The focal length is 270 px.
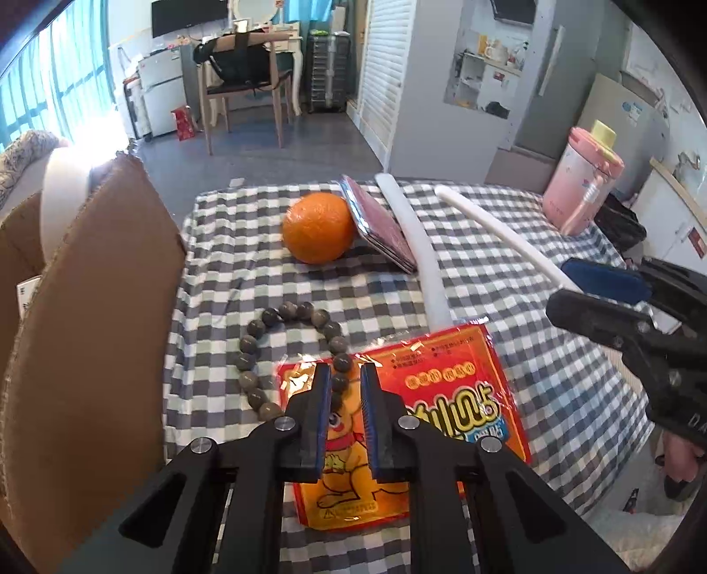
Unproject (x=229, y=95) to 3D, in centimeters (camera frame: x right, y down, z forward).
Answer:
(-60.6, -111.1, 105.3)

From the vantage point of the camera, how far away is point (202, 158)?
1.333 m

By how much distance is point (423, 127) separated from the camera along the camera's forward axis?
1022 millimetres

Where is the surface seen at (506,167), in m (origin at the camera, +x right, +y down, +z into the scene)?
(0.966, -0.796, 1.247)

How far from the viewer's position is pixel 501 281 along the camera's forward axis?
0.683 feet

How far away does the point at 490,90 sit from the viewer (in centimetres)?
83.6

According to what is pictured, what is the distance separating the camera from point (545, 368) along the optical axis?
163 mm

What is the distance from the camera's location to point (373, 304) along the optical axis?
0.616ft

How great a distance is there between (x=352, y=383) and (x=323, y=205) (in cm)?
11.9

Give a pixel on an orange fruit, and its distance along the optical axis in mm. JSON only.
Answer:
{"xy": [319, 228], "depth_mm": 177}

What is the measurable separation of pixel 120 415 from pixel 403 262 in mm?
201

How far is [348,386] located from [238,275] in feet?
0.372

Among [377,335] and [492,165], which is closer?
[377,335]

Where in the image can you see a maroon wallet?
[380, 221]

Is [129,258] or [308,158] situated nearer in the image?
[129,258]

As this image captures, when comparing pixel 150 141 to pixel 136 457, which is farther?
pixel 150 141

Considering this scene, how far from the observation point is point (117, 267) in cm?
11.0

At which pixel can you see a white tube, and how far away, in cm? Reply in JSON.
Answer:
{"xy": [416, 230], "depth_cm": 22.0}

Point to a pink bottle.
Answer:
[579, 177]

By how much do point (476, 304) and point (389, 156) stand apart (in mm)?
1211

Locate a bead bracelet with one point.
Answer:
(265, 336)

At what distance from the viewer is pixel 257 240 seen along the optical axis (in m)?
0.213

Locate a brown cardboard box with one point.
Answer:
[89, 331]
